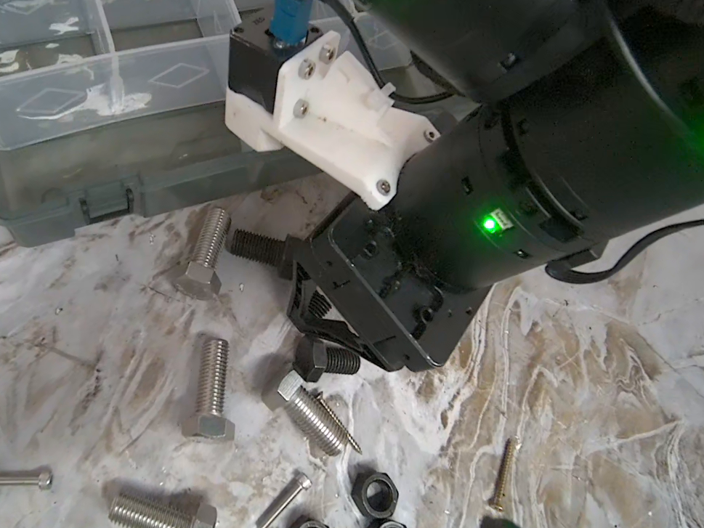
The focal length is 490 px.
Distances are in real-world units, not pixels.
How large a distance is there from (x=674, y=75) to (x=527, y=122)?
0.04 meters

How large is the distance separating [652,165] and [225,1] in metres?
0.23

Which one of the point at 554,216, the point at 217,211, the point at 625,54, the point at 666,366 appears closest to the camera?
the point at 625,54

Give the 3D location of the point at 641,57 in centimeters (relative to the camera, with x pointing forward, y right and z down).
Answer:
(13.3, 6.4, -4.4)

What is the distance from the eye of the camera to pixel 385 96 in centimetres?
19.7

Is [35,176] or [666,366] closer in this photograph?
[35,176]

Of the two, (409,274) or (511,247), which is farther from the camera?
(409,274)

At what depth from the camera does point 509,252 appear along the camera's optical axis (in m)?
0.18

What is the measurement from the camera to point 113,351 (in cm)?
24.3

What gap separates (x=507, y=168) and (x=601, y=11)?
0.05 meters

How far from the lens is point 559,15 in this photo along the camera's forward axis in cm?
12.2

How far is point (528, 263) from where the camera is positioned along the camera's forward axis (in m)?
0.18

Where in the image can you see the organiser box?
[33, 195]

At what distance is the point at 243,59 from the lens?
0.20 m

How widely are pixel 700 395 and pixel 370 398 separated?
0.24m

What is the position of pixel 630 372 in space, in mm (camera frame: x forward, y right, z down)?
(376, 177, 68)

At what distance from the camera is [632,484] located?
34.8cm

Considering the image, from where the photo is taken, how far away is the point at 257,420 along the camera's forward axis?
264mm
